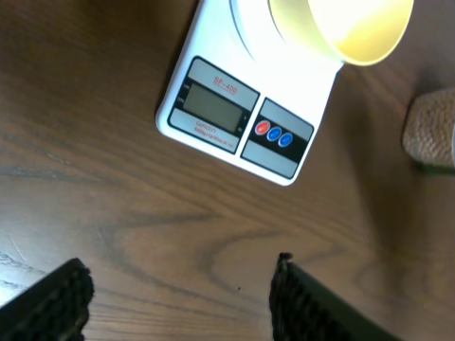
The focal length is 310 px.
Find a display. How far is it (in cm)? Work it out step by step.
Position in the image: (205, 104)
Edge pixels: (207, 119), (218, 96)
Apparent size = √((218 - 207)² + (119 - 96)²) = 25 px
Real size ≈ 2.0 cm
Depth = focal length · real size / apparent size = 310 · 2.0 / 25 = 24.8 cm
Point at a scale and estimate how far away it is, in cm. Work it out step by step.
Position in the image: (241, 110)
Edge pixels: (221, 159), (275, 23)
Apparent size = √((275 - 221)² + (159 - 23)²) = 146 px
Real size ≈ 11.1 cm
Depth = focal length · real size / apparent size = 310 · 11.1 / 146 = 23.6 cm
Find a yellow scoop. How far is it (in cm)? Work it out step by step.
Position in the image: (350, 29)
Edge pixels: (280, 32), (403, 32)
Apparent size = 403 - 280 = 123 px
Real size ≈ 9.4 cm
Depth = focal length · real size / apparent size = 310 · 9.4 / 123 = 23.7 cm
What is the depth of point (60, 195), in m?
0.21
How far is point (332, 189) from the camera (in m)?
0.34
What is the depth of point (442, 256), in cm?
48.6
